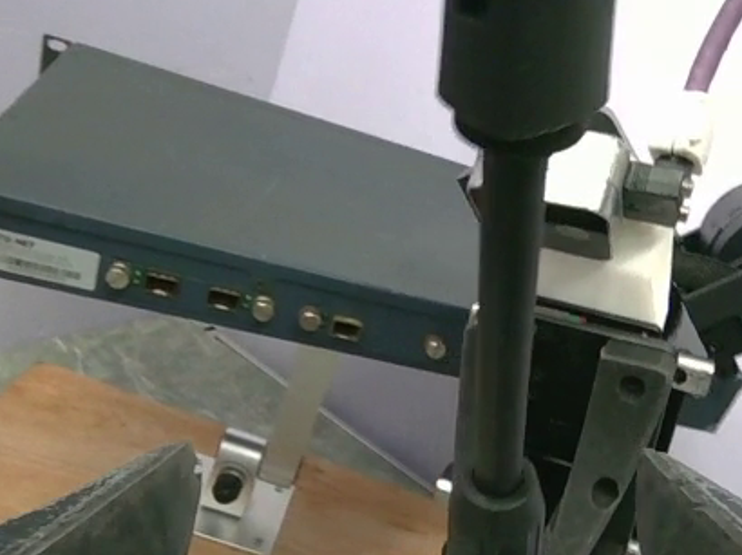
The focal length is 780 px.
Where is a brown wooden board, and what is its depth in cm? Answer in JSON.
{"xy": [62, 429], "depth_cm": 66.8}
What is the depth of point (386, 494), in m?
0.756
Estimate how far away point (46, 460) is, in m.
0.630
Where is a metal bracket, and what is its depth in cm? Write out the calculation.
Position in the image: (254, 467)
Edges: (227, 430), (303, 456)
Size in the image = √((303 − 227)² + (456 − 430)²) = 80 px
Real size ≈ 6.5 cm
Distance = focal length × real size ÷ size in the image = 780 × 6.5 ÷ 80 = 63.4 cm
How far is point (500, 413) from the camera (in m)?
0.161
